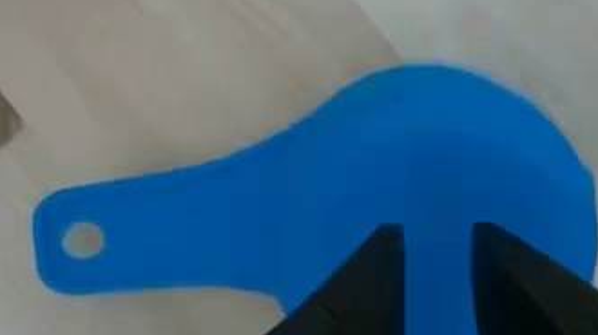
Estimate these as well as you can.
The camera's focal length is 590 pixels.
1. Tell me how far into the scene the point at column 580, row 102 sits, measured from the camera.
In camera coordinates, the point at column 580, row 102 has a depth of 15.6 cm.
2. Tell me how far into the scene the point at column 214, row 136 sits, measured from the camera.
In camera coordinates, the point at column 214, row 136 has a depth of 17.4 cm.
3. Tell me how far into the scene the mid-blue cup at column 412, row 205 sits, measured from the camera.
In camera coordinates, the mid-blue cup at column 412, row 205 has a depth of 11.9 cm.
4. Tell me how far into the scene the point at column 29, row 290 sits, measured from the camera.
In camera coordinates, the point at column 29, row 290 has a depth of 18.8 cm.
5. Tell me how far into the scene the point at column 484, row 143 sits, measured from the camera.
In camera coordinates, the point at column 484, row 143 has a depth of 11.7 cm.
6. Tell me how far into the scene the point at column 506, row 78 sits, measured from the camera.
In camera coordinates, the point at column 506, row 78 has a depth of 15.9 cm.
